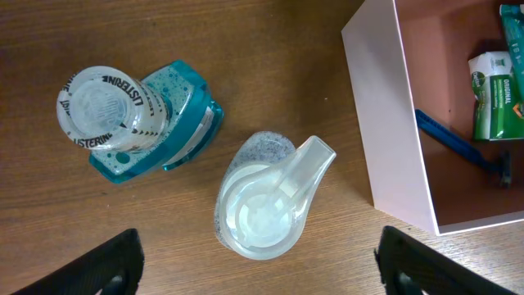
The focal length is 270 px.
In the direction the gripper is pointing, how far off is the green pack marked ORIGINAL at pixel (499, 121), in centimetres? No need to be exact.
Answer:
17 centimetres
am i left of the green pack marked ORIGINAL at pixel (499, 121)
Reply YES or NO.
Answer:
YES
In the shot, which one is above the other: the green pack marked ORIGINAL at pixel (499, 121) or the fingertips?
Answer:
the green pack marked ORIGINAL at pixel (499, 121)
